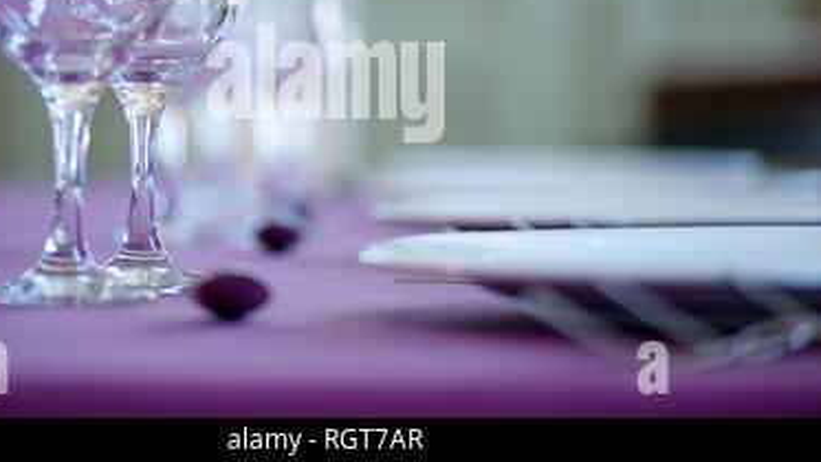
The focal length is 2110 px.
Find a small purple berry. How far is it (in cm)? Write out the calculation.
Pixel: (232, 295)
Edge pixels: (196, 293), (267, 295)
Size in pixels = √((267 − 196)² + (295 − 293)²) = 71 px
Physical size ≈ 2.3 cm
Depth = focal length × physical size / size in pixels = 2110 × 2.3 / 71 = 68.4 cm
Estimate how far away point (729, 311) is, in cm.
64.2
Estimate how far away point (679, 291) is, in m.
0.63
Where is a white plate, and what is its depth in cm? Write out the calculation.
Pixel: (568, 170)
Edge pixels: (370, 174), (762, 170)
Size in pixels = √((762 − 370)² + (174 − 170)²) = 392 px
Physical size ≈ 28.2 cm
Depth = focal length × physical size / size in pixels = 2110 × 28.2 / 392 = 151.8 cm
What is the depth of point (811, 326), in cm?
63.7
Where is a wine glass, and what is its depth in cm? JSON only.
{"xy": [71, 16], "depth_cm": 71.9}
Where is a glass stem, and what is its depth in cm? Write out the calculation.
Pixel: (69, 174)
Edge pixels: (64, 269), (71, 86)
Size in pixels = √((71 − 64)² + (269 − 86)²) = 183 px
Physical size ≈ 6.4 cm
Depth = focal length × physical size / size in pixels = 2110 × 6.4 / 183 = 73.8 cm
